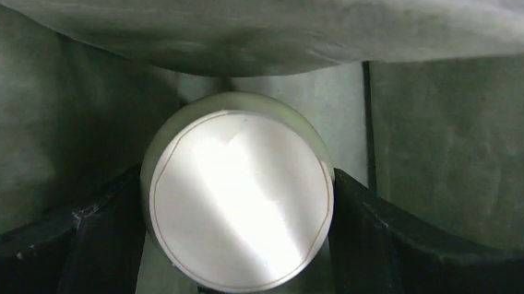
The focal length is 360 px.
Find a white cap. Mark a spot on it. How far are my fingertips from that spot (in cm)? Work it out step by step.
Where the fingertips would meet: pixel (235, 174), depth ≈ 14.9 cm
White cap: pixel (242, 192), depth ≈ 11.2 cm
Ahead = object depth − fingertip depth = 11.2 − 14.9 = -3.7 cm
Right of the fingertips ≈ 0.3 cm
Down from the fingertips ≈ 0.1 cm
Straight-line distance = √(ahead² + right² + down²) = √((-3.7)² + 0.3² + 0.1²) = 3.7 cm
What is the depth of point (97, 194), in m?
0.108
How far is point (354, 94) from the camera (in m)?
0.322
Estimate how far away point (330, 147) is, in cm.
32.7
